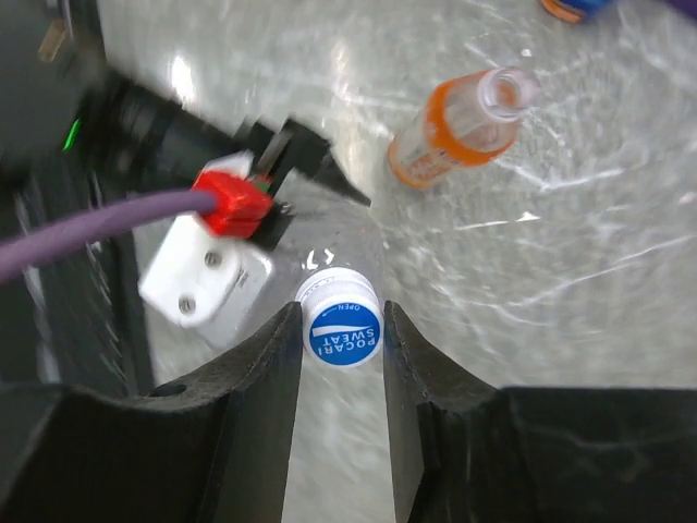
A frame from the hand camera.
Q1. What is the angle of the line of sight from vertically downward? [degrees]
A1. 7

